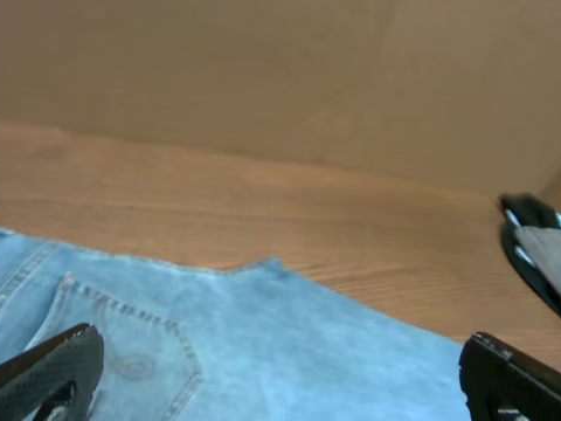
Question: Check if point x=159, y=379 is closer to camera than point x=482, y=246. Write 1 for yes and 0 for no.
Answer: 1

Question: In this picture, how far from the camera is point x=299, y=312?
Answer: 44.4 centimeters

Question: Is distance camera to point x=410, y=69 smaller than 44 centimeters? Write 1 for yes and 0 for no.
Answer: 0

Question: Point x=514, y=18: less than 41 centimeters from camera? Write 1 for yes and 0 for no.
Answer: 0

